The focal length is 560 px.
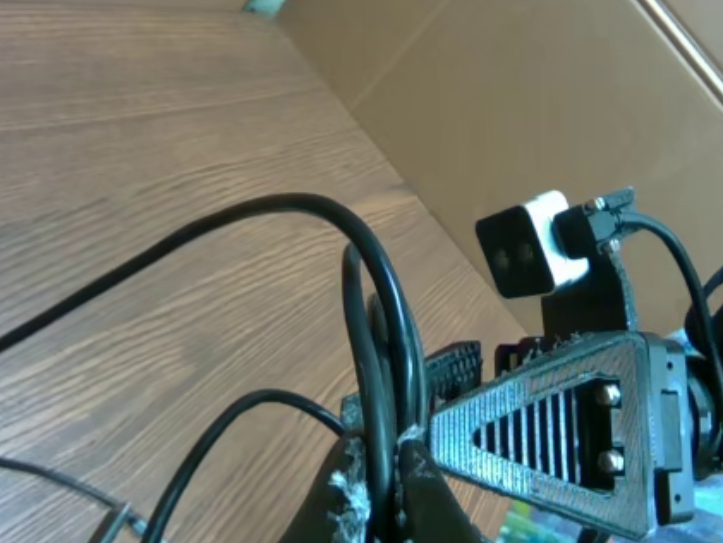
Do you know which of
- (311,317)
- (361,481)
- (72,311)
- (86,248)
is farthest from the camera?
(311,317)

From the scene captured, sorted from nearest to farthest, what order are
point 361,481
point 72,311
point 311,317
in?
point 361,481
point 72,311
point 311,317

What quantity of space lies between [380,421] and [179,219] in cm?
55.5

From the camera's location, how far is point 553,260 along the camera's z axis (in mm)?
231

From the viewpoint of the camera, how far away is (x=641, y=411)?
179mm

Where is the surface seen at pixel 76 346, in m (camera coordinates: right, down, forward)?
(-0.231, 0.060, 0.464)

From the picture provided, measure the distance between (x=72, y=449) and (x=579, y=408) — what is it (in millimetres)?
382

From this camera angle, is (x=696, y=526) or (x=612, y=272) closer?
(x=612, y=272)

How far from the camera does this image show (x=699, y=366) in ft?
0.787

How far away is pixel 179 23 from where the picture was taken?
31.00 inches

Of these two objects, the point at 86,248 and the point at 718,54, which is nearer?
the point at 86,248

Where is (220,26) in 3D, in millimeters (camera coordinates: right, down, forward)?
(-212, -370, 848)

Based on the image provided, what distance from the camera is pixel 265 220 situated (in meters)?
0.682

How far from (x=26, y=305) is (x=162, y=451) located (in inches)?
6.25

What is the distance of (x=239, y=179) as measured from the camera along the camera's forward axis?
2.267 ft

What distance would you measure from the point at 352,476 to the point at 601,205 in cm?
19.1

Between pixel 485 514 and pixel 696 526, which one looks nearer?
pixel 485 514

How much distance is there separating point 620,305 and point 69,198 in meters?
0.494

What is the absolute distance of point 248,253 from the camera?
636 mm

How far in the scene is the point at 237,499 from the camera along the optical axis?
0.478 meters

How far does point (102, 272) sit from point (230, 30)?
1.665 ft

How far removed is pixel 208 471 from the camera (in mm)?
475

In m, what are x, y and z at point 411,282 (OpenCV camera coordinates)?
(0.072, 0.016, 0.800)
